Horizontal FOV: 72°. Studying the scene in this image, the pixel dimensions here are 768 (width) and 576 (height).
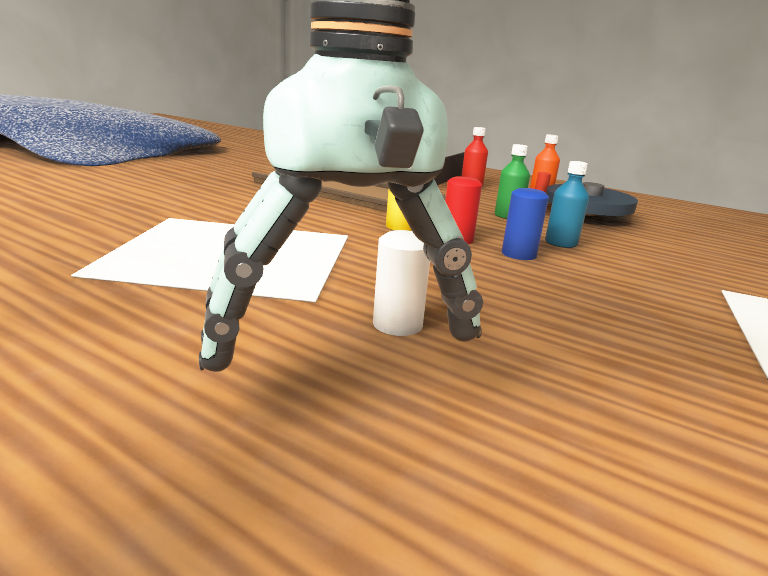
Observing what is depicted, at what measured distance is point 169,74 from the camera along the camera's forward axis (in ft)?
11.07

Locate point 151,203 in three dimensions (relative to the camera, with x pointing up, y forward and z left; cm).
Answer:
(14.3, 88.4, 39.2)

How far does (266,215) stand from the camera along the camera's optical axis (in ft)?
1.00

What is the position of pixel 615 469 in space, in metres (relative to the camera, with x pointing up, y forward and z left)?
(-0.127, 0.366, -0.162)

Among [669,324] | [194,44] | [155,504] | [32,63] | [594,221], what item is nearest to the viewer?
[155,504]

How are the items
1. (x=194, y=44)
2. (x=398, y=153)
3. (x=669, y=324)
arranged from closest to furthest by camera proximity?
1. (x=398, y=153)
2. (x=669, y=324)
3. (x=194, y=44)

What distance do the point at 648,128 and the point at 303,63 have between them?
259.4 centimetres

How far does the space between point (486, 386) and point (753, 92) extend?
128.51 inches

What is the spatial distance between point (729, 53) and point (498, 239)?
2.87m

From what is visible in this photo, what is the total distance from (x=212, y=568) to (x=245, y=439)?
101 millimetres

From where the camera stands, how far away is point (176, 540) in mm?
287

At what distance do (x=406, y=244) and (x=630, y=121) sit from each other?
10.515ft

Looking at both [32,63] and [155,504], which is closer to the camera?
[155,504]

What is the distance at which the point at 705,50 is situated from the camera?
9.454 feet

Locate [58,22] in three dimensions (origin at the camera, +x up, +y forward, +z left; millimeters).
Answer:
(1386, 2735, 1700)

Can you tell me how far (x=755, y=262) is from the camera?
32.70 inches

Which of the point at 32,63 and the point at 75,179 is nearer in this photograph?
the point at 75,179

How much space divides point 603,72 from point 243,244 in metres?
3.42

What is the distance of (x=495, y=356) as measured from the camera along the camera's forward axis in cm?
49.7

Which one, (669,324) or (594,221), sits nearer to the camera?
(669,324)

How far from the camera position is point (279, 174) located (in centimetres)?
33.1

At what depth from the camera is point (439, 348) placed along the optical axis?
0.50m

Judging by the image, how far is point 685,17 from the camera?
288.0cm
